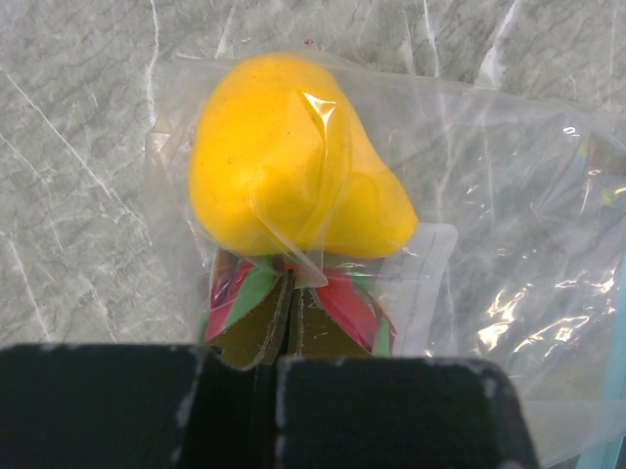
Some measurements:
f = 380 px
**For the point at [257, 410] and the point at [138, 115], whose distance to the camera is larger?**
The point at [138, 115] is more distant.

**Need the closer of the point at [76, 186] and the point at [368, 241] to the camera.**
The nearer one is the point at [368, 241].

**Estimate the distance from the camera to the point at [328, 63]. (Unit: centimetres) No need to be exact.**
Roughly 18 centimeters.

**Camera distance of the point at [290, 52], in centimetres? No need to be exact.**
The camera is 18 centimeters from the point at [290, 52].

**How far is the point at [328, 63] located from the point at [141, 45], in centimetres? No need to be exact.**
It's about 9 centimeters.

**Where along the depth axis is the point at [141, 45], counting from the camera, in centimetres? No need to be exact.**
I'd estimate 18 centimeters.

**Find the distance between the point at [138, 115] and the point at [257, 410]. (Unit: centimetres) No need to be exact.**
About 18 centimeters, straight-line.

